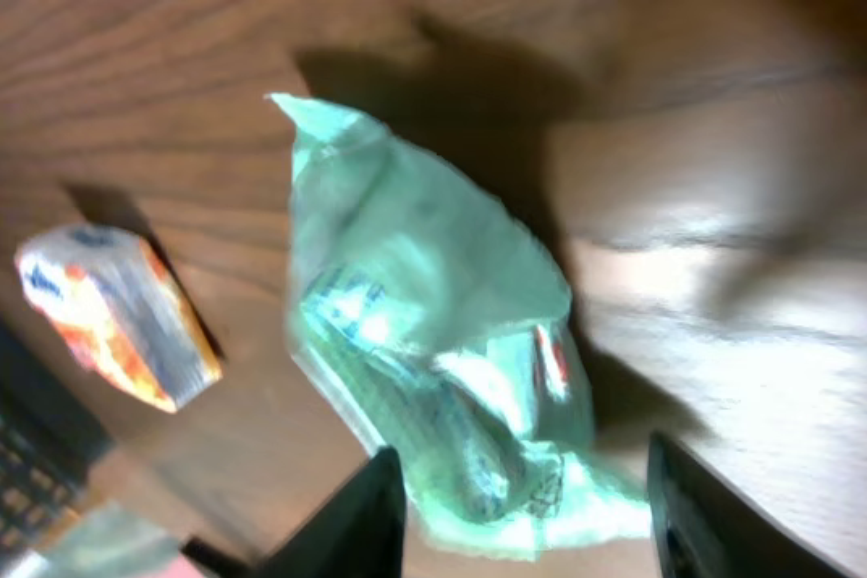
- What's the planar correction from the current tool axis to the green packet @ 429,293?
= Left 1.4 cm / up 3.2 cm
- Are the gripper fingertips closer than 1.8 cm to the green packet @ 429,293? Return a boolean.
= False
